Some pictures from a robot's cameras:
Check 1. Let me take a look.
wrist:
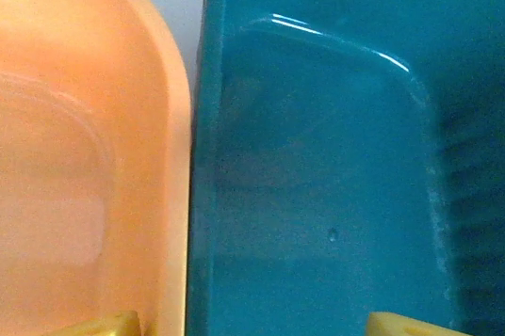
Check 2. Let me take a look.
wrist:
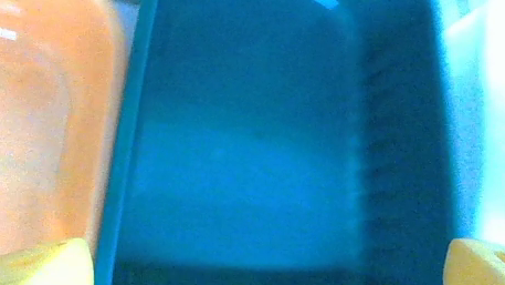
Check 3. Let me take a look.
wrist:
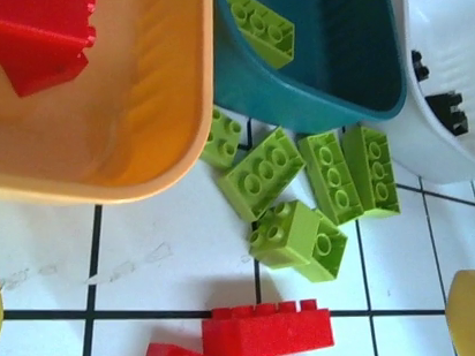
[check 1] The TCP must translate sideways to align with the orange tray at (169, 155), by two centimetres to the left.
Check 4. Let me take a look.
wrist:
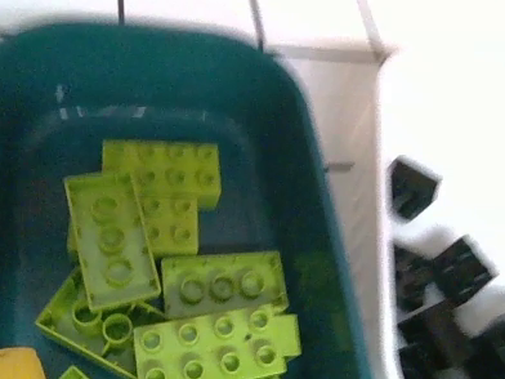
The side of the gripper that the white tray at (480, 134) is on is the right.
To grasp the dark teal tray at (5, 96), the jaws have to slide left.
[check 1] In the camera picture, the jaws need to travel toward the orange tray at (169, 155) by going up.
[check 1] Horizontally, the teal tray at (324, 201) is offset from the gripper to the right.
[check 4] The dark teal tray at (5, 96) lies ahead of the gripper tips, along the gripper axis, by seventeen centimetres.
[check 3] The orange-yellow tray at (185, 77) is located thirteen centimetres from the end effector's fingertips.
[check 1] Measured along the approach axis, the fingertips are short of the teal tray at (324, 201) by nine centimetres.
